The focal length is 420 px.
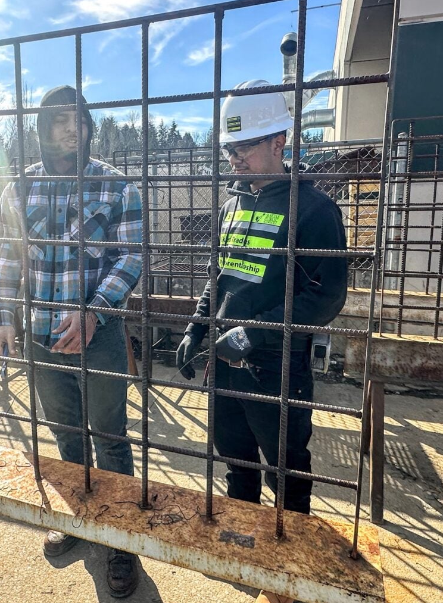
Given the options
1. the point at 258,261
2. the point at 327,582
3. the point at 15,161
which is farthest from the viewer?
the point at 15,161

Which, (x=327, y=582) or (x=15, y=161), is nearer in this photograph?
(x=327, y=582)

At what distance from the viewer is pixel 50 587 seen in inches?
78.0

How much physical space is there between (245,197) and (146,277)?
2.83 ft

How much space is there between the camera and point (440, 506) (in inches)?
106

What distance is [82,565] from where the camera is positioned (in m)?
2.13

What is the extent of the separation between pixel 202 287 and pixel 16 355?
2.70 meters

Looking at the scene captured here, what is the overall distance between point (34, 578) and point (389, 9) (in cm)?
1011

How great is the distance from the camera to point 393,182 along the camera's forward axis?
3564 millimetres

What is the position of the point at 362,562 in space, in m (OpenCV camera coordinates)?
(0.43, 0.79, 1.27)

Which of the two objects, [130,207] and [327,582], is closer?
[327,582]

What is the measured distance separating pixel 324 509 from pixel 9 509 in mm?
1879

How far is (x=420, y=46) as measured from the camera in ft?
18.9

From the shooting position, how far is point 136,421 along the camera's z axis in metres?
3.90

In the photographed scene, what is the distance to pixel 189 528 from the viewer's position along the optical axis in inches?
56.0

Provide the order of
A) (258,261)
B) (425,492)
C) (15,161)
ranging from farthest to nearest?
(15,161) → (425,492) → (258,261)

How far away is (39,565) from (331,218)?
2195 mm

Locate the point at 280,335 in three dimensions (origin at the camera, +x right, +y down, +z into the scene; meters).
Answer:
(0.25, 0.15, 1.81)

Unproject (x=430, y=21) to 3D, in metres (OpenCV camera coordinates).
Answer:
(2.80, -3.75, 5.60)

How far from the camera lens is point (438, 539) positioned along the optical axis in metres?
2.40

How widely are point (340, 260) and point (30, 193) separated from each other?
61.0 inches

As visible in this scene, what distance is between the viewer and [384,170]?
3.75 feet

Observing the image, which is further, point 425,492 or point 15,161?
point 15,161
